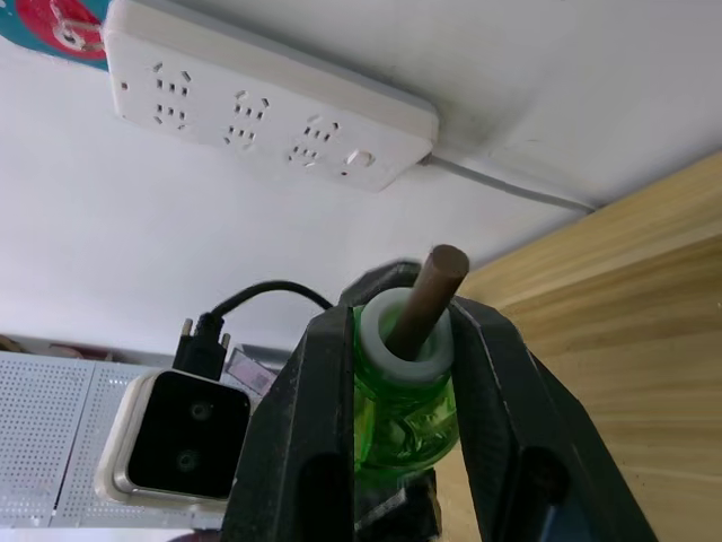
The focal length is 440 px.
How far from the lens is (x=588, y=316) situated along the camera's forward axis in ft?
1.138

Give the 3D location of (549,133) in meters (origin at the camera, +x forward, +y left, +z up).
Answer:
(0.319, -0.138, 0.099)

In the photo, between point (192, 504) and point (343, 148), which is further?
point (343, 148)

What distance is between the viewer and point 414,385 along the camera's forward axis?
86mm

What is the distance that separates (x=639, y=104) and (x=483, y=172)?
12.0 cm

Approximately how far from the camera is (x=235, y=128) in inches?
11.25

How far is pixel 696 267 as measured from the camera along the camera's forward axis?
276 millimetres

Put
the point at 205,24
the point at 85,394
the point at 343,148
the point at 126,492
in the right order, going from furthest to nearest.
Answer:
the point at 85,394 → the point at 343,148 → the point at 205,24 → the point at 126,492

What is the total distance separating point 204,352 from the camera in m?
0.204

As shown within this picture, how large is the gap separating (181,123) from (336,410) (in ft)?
0.892

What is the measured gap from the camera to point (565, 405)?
66 millimetres

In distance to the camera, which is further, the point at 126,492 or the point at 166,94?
the point at 166,94

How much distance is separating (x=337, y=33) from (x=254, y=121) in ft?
0.243

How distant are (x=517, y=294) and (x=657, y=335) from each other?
14.6 centimetres

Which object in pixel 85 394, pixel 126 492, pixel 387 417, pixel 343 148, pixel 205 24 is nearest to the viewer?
pixel 387 417

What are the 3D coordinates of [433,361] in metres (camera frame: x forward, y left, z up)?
(0.088, -0.015, -0.018)

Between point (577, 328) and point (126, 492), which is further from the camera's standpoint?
point (577, 328)

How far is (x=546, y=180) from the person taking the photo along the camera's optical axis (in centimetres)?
37.7

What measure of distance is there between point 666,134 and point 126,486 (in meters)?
0.381

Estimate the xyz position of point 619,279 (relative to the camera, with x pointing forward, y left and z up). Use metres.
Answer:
(0.327, -0.194, -0.007)

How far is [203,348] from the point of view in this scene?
0.205 m

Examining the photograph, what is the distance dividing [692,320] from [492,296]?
206mm

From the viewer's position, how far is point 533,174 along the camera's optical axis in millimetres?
369
